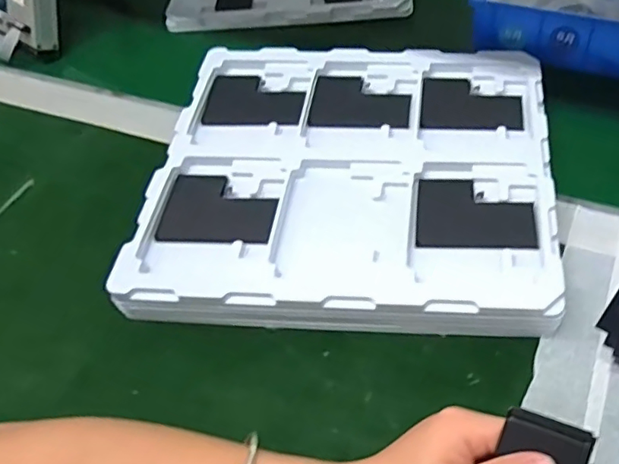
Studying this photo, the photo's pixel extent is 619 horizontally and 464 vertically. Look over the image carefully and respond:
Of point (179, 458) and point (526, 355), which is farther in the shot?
point (526, 355)

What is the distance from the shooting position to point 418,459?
0.895 feet

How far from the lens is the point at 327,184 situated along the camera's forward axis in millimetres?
451

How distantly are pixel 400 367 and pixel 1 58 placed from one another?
56.1cm

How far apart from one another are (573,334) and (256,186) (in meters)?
0.271

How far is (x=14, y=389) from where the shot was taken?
413mm

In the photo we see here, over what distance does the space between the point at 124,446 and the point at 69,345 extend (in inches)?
6.24

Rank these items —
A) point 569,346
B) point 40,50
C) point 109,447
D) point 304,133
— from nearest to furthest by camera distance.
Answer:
point 109,447 → point 569,346 → point 304,133 → point 40,50

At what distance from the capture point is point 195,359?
40.9 cm

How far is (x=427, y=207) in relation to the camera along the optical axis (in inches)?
16.63

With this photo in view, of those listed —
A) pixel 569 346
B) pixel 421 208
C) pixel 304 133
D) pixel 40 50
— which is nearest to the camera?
pixel 569 346

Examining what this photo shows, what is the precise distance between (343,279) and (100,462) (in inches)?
7.07

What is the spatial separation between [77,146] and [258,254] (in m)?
0.260

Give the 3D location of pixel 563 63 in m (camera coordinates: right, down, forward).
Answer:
(0.257, -0.169, 0.529)

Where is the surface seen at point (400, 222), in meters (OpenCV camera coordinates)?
(0.072, -0.006, 0.416)

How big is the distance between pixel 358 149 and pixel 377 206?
0.062m

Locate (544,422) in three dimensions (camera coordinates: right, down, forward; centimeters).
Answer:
(12.0, 9.7, 26.1)

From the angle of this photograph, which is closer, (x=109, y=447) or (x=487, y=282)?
(x=109, y=447)

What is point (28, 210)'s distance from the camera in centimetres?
54.4

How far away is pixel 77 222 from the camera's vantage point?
53.5cm

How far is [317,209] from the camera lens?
43.8 centimetres

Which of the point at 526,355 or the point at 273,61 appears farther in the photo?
the point at 273,61

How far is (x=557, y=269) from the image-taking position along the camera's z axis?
36.1cm
